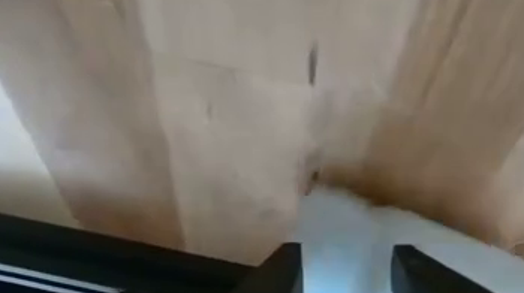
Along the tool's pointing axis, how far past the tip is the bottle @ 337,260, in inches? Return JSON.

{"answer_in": 0.8}

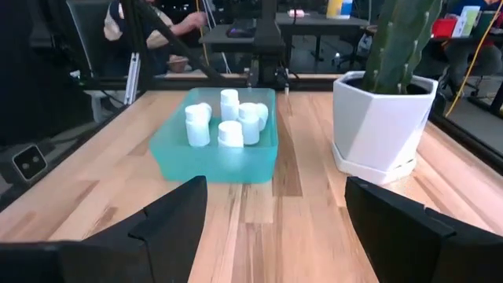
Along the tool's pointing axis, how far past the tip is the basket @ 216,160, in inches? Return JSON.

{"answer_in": 9.2}

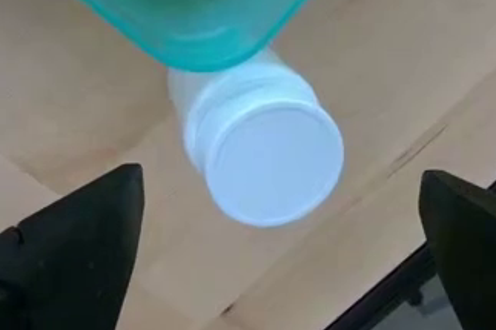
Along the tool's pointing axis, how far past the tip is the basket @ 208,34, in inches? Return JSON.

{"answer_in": 1.2}

